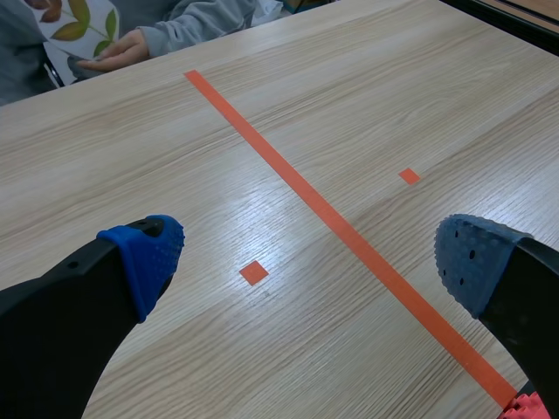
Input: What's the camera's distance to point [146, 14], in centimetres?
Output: Maybe 61.4 cm.
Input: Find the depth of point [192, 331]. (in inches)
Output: Roughly 11.4 in from the viewpoint.
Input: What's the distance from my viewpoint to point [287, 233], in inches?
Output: The camera is 13.7 in from point [287, 233].
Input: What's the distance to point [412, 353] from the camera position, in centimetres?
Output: Point [412, 353] sits about 28.6 cm away.
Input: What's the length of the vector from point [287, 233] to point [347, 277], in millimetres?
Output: That's roughly 73 mm.
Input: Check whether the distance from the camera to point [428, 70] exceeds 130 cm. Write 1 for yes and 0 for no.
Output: 0
